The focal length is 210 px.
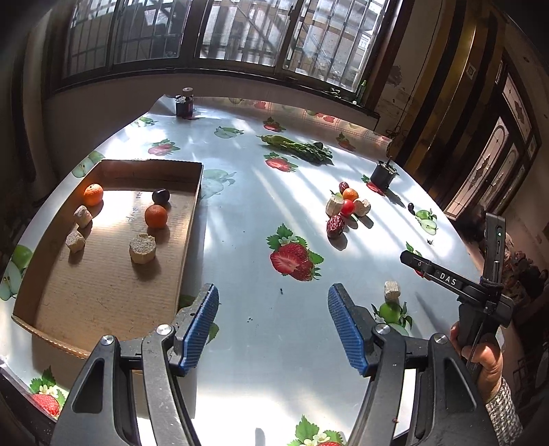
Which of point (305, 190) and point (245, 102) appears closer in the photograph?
point (305, 190)

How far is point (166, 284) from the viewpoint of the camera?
0.20 metres

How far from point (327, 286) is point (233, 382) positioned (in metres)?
0.16

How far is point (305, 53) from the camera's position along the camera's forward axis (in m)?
1.02

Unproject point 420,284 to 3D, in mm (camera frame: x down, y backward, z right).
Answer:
(94, -300, 261)

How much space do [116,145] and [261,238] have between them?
1.331 ft

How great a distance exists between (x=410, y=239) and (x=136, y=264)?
48.8 cm

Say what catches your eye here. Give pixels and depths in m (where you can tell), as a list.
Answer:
- cardboard tray (192,220)
- dark plum (160,196): 0.269 m

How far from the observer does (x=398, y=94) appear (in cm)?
110.7

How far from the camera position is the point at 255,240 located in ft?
0.92

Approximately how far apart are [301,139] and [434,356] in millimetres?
658

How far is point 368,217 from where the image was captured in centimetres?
39.6

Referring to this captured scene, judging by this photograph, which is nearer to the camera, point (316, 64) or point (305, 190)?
point (305, 190)

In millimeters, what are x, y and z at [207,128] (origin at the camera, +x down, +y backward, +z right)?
(-286, -518, -186)

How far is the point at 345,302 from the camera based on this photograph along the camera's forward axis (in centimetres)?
9.2

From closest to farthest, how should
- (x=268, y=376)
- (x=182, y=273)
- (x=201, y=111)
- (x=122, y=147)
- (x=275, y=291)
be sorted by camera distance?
1. (x=268, y=376)
2. (x=182, y=273)
3. (x=275, y=291)
4. (x=122, y=147)
5. (x=201, y=111)

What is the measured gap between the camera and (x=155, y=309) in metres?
0.18

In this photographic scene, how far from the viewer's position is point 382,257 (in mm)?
323
